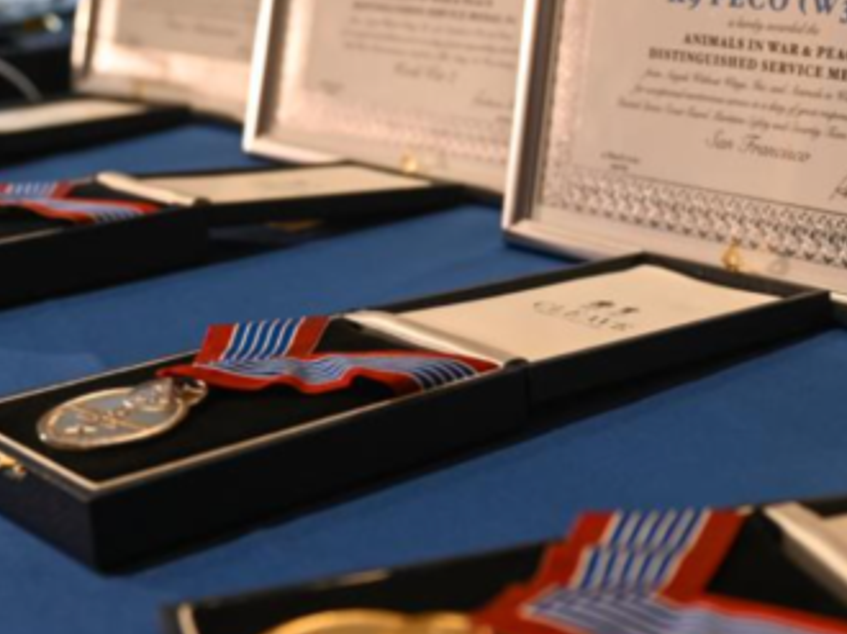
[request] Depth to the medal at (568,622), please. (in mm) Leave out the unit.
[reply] 457
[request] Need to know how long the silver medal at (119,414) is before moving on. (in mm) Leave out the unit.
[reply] 38
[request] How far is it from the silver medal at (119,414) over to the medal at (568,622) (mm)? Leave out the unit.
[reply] 160
